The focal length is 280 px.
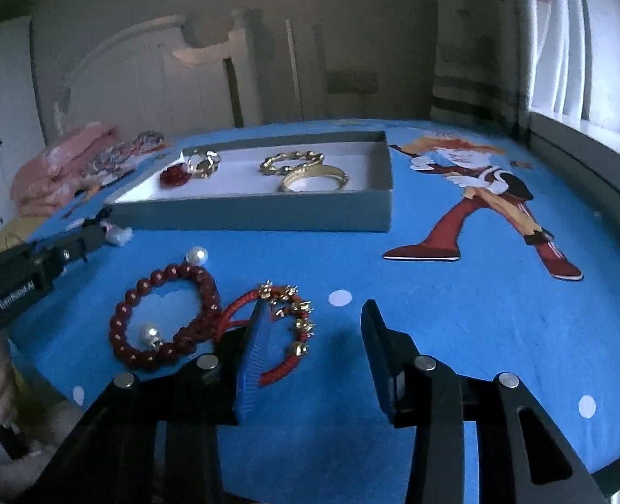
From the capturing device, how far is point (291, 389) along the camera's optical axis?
0.115m

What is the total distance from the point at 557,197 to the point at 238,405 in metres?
0.340

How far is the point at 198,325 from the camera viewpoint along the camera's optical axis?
0.137 metres

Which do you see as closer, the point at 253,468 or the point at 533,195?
the point at 253,468

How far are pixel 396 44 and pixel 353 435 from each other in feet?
3.459

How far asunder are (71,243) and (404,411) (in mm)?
211

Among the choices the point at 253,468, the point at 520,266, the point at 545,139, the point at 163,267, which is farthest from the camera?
the point at 545,139

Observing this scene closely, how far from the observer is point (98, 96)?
1029 mm

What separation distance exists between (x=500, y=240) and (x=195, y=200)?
0.238 metres

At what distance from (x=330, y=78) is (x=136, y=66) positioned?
91.1 cm

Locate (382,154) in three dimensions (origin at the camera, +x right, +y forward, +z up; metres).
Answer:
(0.082, 0.302, 0.109)

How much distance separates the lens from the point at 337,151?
1.098 ft

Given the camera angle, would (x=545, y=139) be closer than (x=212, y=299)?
No

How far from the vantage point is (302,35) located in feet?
2.626

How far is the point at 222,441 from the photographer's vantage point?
0.095m

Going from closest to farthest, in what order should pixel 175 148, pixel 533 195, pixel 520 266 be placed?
pixel 520 266 → pixel 533 195 → pixel 175 148

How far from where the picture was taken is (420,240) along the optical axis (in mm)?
190

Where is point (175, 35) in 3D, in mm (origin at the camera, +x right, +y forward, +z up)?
(-568, 828, 887)

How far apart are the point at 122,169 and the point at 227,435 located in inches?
23.06

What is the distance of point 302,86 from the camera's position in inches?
36.04

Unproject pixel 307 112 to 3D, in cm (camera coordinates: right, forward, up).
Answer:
(-1.3, 97.1, 51.6)

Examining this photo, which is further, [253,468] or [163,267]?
[163,267]

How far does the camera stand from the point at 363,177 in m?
0.278
